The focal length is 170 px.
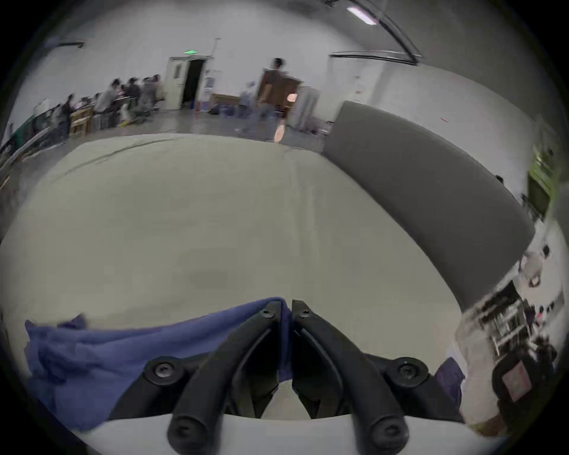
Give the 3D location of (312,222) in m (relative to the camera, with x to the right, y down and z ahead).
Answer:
(0.086, -0.018, 0.515)

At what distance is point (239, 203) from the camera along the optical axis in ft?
1.558

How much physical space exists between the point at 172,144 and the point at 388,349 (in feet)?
3.746

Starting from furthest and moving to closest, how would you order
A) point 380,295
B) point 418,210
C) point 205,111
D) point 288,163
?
point 205,111, point 288,163, point 418,210, point 380,295

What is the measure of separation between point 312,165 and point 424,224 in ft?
2.297

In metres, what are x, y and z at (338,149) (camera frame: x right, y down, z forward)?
(0.390, -0.570, 1.104)

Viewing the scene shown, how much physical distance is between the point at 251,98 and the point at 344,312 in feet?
21.776

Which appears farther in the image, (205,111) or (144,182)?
(205,111)

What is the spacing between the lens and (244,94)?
180.01 inches

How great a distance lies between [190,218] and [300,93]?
6989 millimetres

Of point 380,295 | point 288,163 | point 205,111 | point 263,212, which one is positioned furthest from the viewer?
point 205,111

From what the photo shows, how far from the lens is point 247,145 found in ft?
3.006

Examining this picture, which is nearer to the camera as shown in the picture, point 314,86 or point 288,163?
point 288,163

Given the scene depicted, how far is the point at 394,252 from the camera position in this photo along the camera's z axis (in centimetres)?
53.6

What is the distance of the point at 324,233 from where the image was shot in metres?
0.490

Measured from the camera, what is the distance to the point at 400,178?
71.3cm

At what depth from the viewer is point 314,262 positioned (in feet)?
1.288

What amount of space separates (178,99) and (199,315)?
7.164m

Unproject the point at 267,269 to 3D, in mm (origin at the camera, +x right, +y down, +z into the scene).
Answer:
(-35, 85, 340)

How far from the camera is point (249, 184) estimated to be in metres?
0.573

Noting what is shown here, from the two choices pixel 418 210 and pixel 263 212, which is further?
pixel 418 210

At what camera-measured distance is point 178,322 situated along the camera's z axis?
20.6 cm

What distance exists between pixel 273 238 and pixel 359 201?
559mm
